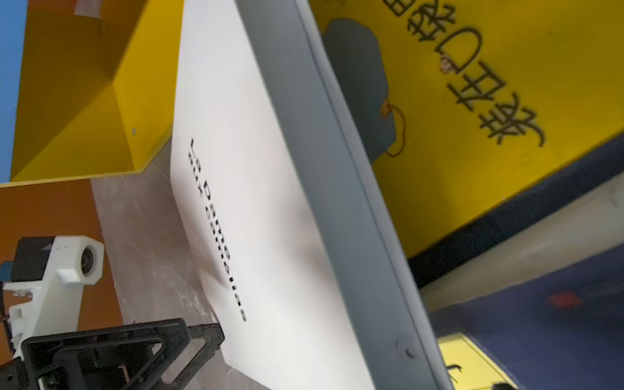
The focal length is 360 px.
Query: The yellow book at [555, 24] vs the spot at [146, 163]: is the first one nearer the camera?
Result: yes
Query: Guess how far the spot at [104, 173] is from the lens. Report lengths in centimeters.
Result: 45.1 cm
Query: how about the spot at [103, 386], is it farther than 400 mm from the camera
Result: no
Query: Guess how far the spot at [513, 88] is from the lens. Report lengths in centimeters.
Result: 11.0 cm
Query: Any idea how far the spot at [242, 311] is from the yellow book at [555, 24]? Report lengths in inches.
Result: 7.6 in
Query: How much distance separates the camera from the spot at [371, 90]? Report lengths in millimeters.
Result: 150 mm
